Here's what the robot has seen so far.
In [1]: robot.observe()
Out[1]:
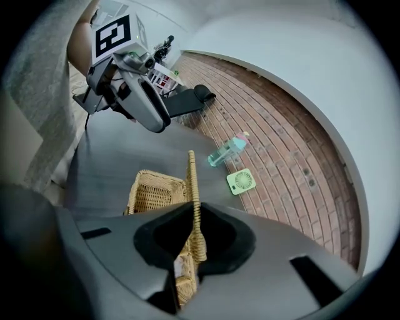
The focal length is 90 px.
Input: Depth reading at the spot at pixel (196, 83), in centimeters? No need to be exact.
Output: approx. 122 cm
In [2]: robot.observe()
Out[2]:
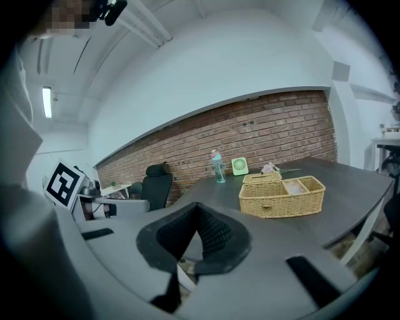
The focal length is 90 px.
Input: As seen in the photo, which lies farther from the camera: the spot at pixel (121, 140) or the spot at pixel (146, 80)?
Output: the spot at pixel (121, 140)
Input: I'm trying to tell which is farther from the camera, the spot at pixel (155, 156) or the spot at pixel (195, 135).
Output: the spot at pixel (155, 156)
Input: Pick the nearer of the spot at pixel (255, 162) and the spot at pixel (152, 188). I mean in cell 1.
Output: the spot at pixel (152, 188)
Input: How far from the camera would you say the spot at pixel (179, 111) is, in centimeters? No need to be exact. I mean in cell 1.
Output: approx. 82 cm
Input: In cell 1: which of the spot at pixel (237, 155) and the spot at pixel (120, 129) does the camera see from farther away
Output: the spot at pixel (237, 155)
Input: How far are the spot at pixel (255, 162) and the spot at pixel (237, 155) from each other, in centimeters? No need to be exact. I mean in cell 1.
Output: approx. 15 cm
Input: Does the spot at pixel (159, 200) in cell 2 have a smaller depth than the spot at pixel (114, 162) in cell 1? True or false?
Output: false
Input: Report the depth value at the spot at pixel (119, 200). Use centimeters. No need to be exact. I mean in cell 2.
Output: approx. 12 cm
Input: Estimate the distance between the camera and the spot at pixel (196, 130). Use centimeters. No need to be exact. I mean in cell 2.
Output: approx. 99 cm
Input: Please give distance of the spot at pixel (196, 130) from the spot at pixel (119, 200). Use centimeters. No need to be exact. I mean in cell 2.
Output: approx. 95 cm
